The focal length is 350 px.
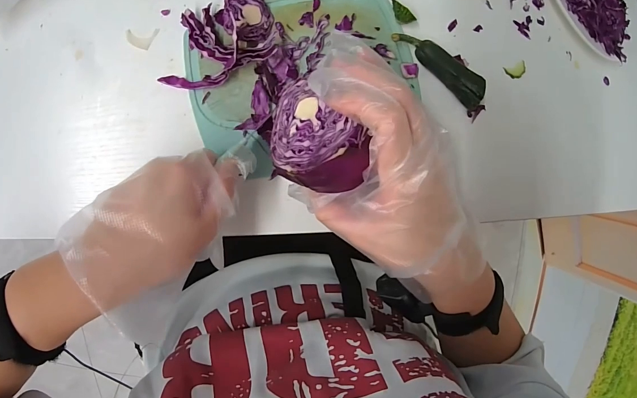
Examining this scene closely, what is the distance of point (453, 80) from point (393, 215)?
14.5 centimetres

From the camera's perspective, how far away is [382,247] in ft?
0.720

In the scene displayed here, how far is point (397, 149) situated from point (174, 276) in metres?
0.151

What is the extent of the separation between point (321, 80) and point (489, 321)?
8.63 inches

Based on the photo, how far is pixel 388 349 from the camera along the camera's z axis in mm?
233

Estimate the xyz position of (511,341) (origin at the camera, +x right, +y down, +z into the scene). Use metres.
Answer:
(0.193, 0.138, 0.284)

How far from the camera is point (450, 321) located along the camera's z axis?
0.836ft

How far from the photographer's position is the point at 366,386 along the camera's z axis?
8.13 inches

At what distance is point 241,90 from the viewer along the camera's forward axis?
265 millimetres

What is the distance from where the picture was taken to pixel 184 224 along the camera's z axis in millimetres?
201

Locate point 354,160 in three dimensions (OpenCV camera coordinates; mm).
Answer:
(21, -23, 201)

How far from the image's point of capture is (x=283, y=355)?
0.248 metres

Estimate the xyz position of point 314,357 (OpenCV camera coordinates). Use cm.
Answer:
(-0.2, 11.4, 23.2)

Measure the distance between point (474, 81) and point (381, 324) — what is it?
24.5 centimetres

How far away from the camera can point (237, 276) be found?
14.19 inches

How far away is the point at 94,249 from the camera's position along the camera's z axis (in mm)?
168
